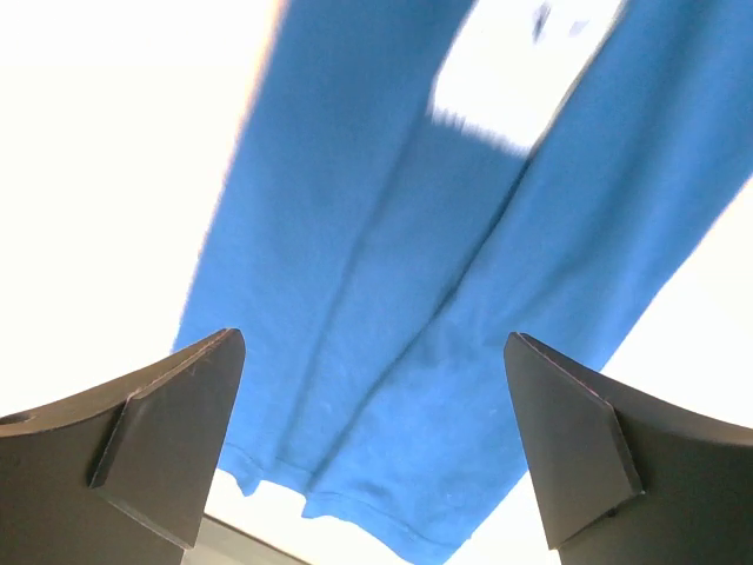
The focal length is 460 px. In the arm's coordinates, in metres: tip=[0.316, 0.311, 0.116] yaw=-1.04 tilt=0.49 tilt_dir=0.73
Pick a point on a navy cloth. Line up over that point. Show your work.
Navy cloth: at (380, 247)
Going straight down, the gripper lands at: (391, 247)
Error right in the image ≈ -0.006 m
Error up in the image ≈ 0.000 m
Image right, in the arm's axes = (cos(yaw), sin(yaw)) = (cos(-1.04), sin(-1.04)) = (0.506, -0.862)
Image up, in the arm's axes = (-sin(yaw), cos(yaw)) = (0.862, 0.506)
Move = error right * image right + error up * image up = -0.006 * (0.506, -0.862) + 0.000 * (0.862, 0.506) = (-0.003, 0.005) m
New position = tip + move = (0.316, 0.311) + (-0.003, 0.005) = (0.313, 0.316) m
Length of the move = sqrt((-0.003)^2 + 0.005^2) = 0.006 m
Lined up before the move (within 0.02 m)? 0.006 < 0.02, so yes
